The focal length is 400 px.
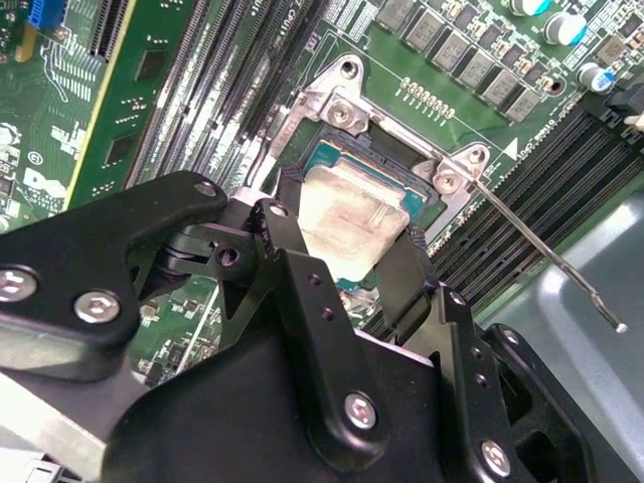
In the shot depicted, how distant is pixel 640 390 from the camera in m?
0.126

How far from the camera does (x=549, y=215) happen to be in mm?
156

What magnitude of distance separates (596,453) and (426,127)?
10.4 centimetres

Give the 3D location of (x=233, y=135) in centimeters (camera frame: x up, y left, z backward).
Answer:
(3.7, 3.0, -14.0)

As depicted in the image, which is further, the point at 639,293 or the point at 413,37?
the point at 639,293

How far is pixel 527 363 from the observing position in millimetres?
103

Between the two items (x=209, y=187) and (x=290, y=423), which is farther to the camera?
(x=209, y=187)

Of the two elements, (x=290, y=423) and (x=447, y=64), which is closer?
(x=290, y=423)

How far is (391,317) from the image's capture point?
0.423ft

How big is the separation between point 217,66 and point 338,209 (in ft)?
0.202

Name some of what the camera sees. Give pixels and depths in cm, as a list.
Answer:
- cpu (337,211): 14.3 cm
- thin locking lever (525,229): 11.8 cm

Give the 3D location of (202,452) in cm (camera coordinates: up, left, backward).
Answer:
(-2.8, 1.6, -5.3)

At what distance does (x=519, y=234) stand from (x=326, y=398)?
5.18 inches

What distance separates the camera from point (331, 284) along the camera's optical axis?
87mm

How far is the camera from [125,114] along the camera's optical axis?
0.117 metres

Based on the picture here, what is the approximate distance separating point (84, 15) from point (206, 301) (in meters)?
0.119

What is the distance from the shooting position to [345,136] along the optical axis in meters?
0.138

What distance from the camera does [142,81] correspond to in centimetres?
11.4
